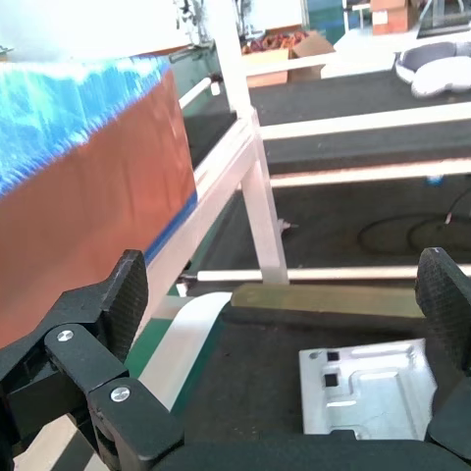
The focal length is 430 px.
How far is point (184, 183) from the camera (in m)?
0.276
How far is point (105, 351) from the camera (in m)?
0.098
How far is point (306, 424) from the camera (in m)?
0.339
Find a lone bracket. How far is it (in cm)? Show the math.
Pixel: (364, 389)
Opposite edges: (302, 396), (436, 388)
Size in the image = sqrt((436 - 302)^2 + (396 - 388)^2) = 134 px
Actual size: about 11.8 cm
Depth = focal length * actual size / size in the image = 430 * 11.8 / 134 = 37.9 cm
